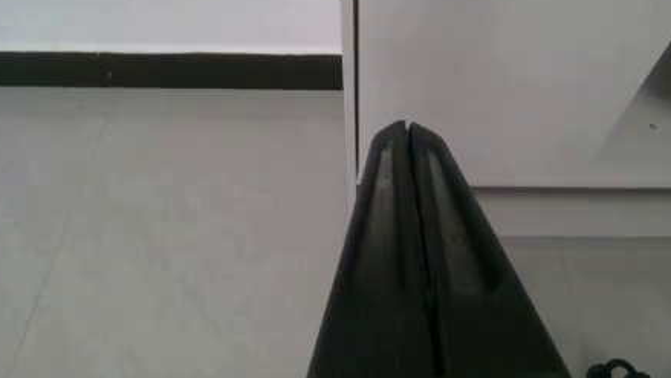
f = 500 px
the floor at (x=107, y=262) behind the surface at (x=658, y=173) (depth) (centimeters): 11
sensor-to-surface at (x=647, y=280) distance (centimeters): 54
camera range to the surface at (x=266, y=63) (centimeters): 64
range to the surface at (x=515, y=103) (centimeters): 37
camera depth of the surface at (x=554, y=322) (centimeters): 52
